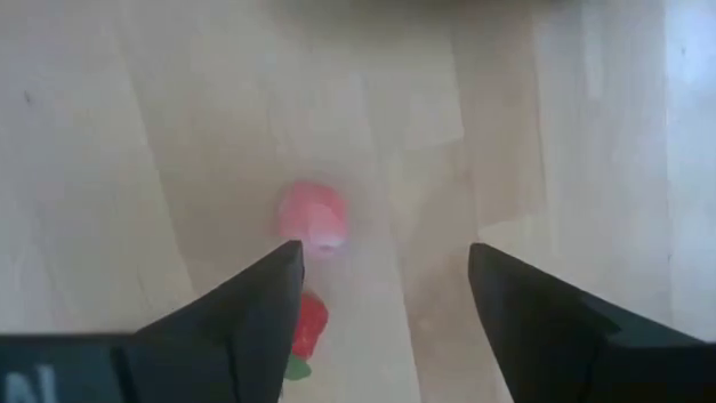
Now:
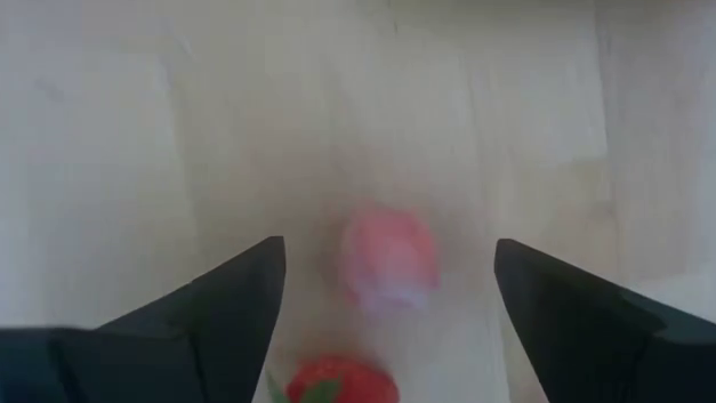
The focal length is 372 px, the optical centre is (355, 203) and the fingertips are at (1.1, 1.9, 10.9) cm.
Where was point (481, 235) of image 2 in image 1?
[380, 200]
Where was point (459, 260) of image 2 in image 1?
[366, 219]
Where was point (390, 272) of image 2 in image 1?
[319, 228]
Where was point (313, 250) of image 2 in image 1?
[260, 215]
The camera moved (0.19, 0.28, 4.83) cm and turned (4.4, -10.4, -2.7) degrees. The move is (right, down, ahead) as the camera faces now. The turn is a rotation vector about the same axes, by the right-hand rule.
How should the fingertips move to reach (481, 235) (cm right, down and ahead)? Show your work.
In image 1: (380, 200)
Lens distortion: small
Corrected for the turn = (380, 200) rotated by (-4.4, 10.4, 2.7) degrees = (449, 232)
Parallax in x = 449 − 481 = -32 px
Pixels from centre = 449 − 355 = 94 px
Depth = (focal length × move right − pixels from centre × move ahead) / parallax = (372 × 0.19 − 94 × 4.83) / (-32) = (70.68 − 454.02) / (-32) = -383.34 / (-32) = 12.0 cm
Right of the camera = (x − centre x) × depth / focal length = (481 − 355) × 12.0 / 372 = 4.1 cm
Down from the camera = (y − centre y) × depth / focal length = (235 − 203) × 12.0 / 372 = 1.0 cm
From the fingertips = (right, down, depth) − fingertips = (4.1, 1.0, 12.0) − (1.1, 1.9, 10.9) = (3.0, -0.9, 1.1) cm
Would closing now pinch that exact spot? maybe
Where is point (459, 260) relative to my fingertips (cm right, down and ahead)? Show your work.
In image 1: (366, 219)
Lens distortion: small
Corrected for the turn = (366, 219) rotated by (-4.4, 10.4, 2.7) degrees = (434, 251)
Parallax in x = 434 − 459 = -25 px
Pixels from centre = 434 − 355 = 79 px
Depth = (focal length × move right − pixels from centre × move ahead) / parallax = (372 × 0.19 − 79 × 4.83) / (-25) = (70.68 − 381.57) / (-25) = -310.89 / (-25) = 12.4 cm
Right of the camera = (x − centre x) × depth / focal length = (459 − 355) × 12.4 / 372 = 3.5 cm
Down from the camera = (y − centre y) × depth / focal length = (260 − 203) × 12.4 / 372 = 1.9 cm
From the fingertips = (right, down, depth) − fingertips = (3.5, 1.9, 12.4) − (1.1, 1.9, 10.9) = (2.4, 0.0, 1.5) cm
Would closing now pinch that exact spot? maybe
